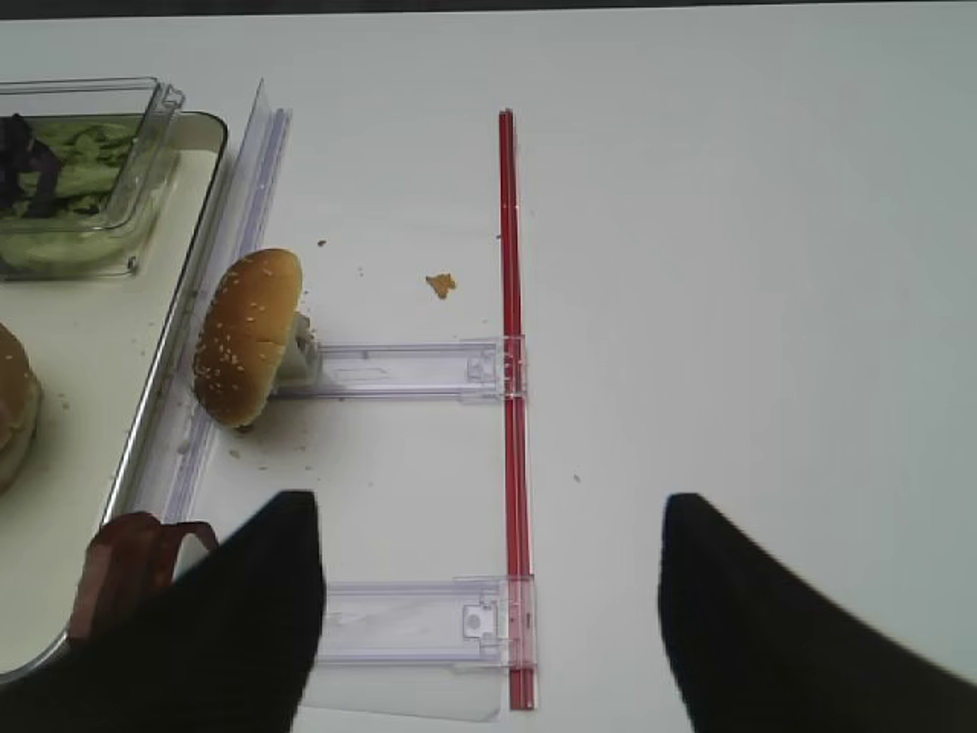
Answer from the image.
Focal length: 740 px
**Question:** Left/right offset of the crumb near (441,284) with respect to the end effector? In mm, please.
**Answer:** left by 28 millimetres

**Question:** Depth of the crumb near (441,284) from the viewer? In mm, please.
**Answer:** about 445 millimetres

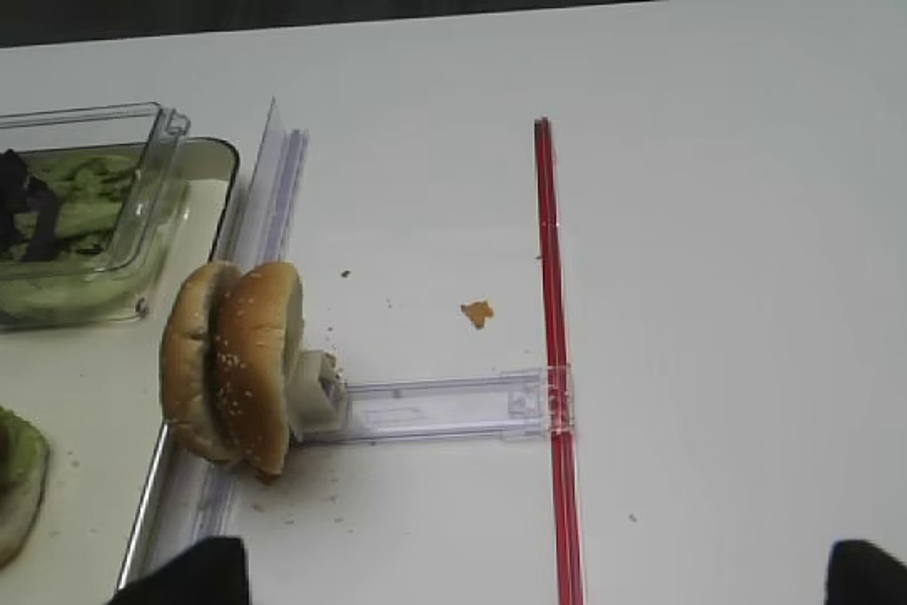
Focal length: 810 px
**Question:** Left/right offset of the thin red strip near (560,440) with respect to the end effector? In mm, please.
**Answer:** right by 12 millimetres

**Question:** Depth of the thin red strip near (560,440) from the viewer? In mm, please.
**Answer:** about 394 millimetres

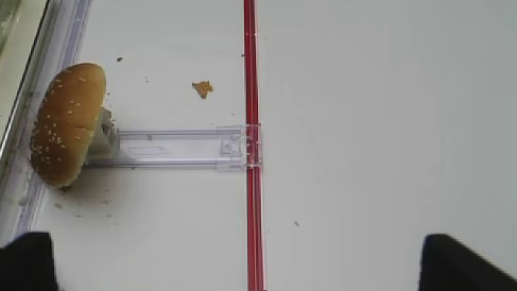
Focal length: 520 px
**Question:** Left/right offset of the crumb near (202,87) with respect to the end effector? In mm, please.
**Answer:** left by 29 millimetres

**Question:** Depth of the crumb near (202,87) from the viewer? In mm, please.
**Answer:** about 445 millimetres

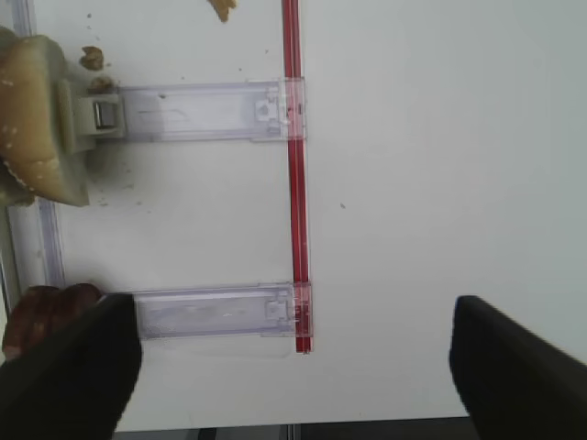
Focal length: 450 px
**Question:** Left/right offset of the meat patties near (46,316) with respect to the end effector? In mm, please.
**Answer:** left by 139 millimetres

**Question:** Depth of the bun halves near (37,120) from the viewer? In mm, please.
**Answer:** about 192 millimetres

